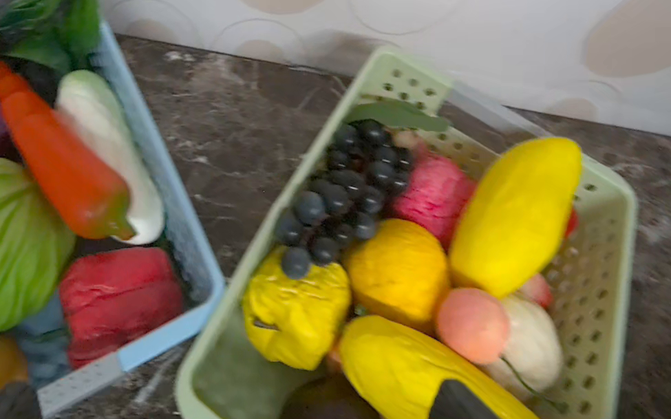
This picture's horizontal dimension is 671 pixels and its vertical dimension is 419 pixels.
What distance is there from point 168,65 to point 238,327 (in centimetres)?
23.4

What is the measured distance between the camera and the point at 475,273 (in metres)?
0.32

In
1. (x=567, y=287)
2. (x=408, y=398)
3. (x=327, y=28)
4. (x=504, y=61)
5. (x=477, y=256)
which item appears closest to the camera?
(x=408, y=398)

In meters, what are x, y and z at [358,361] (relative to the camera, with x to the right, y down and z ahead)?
(0.009, 0.076, 0.274)

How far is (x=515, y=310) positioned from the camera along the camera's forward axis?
0.33m

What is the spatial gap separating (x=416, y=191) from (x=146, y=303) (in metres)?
0.20

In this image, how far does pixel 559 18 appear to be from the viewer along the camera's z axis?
1.466 ft

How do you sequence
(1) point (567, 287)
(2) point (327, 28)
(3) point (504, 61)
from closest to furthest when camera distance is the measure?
1. (1) point (567, 287)
2. (2) point (327, 28)
3. (3) point (504, 61)

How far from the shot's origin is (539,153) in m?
0.35

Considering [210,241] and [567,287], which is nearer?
[210,241]

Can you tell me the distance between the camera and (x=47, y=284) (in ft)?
0.80

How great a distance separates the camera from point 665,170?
54.4cm

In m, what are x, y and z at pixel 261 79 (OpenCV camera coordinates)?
(-0.072, -0.117, 0.430)

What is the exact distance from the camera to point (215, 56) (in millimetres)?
424

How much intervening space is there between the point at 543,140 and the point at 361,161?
0.403 feet

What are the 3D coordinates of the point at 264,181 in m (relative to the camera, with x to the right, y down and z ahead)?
(-0.061, -0.022, 0.387)

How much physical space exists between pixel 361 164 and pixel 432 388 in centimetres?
14.3

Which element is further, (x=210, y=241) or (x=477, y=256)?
(x=210, y=241)

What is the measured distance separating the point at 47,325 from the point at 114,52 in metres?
0.18

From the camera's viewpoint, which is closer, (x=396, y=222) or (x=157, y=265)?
(x=157, y=265)

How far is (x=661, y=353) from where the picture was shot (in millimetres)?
446

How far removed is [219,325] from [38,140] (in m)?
0.15

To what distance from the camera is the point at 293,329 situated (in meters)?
0.28
